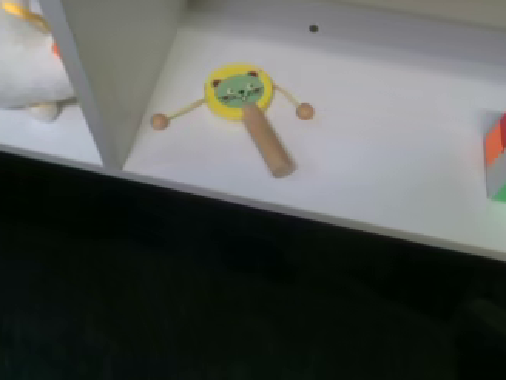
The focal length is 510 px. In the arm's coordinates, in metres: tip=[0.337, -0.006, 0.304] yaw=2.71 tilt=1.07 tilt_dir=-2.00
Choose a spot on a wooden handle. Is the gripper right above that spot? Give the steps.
Wooden handle: pixel (279, 162)
Spot straight below the gripper: below the picture
Error right in the picture ≈ 0.034 m
Error up in the picture ≈ 0.148 m
Picture right, in the arm's axes = (cos(yaw), sin(yaw)) = (cos(2.71), sin(2.71)) = (-0.908, 0.418)
Picture up, in the arm's axes = (-sin(yaw), cos(yaw)) = (-0.418, -0.908)
Move = error right × picture right + error up × picture up = 0.034 × (-0.908, 0.418) + 0.148 × (-0.418, -0.908) = (-0.093, -0.120) m
Target = tip + move = (0.337, -0.006) + (-0.093, -0.120) = (0.244, -0.126) m
Distance to move = √((-0.093)² + (-0.120)²) = 0.152 m
Lined up (within 0.02 m)? 0.152 ≥ 0.02, so no
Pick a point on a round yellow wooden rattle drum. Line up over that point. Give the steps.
Round yellow wooden rattle drum: pixel (238, 87)
Spot straight below the gripper: below the picture
Error right in the picture ≈ 0.005 m
Error up in the picture ≈ 0.211 m
Picture right, in the arm's axes = (cos(yaw), sin(yaw)) = (cos(2.71), sin(2.71)) = (-0.908, 0.418)
Picture up, in the arm's axes = (-sin(yaw), cos(yaw)) = (-0.418, -0.908)
Move = error right × picture right + error up × picture up = 0.005 × (-0.908, 0.418) + 0.211 × (-0.418, -0.908) = (-0.093, -0.189) m
Target = tip + move = (0.337, -0.006) + (-0.093, -0.189) = (0.244, -0.195) m
Distance to move = √((-0.093)² + (-0.189)²) = 0.211 m
Lined up before the move (within 0.02 m)? 0.211 ≥ 0.02, so no
